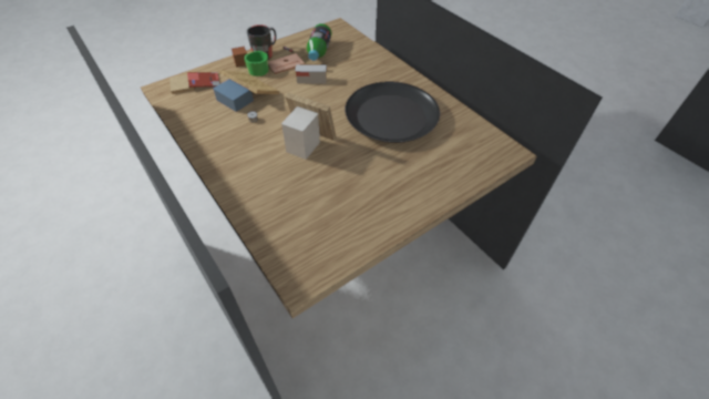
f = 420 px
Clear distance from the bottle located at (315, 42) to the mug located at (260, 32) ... 0.109 metres
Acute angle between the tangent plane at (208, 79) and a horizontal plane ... 10 degrees
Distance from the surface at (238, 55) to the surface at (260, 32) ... 0.117 metres
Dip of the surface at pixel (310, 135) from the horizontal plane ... 90 degrees
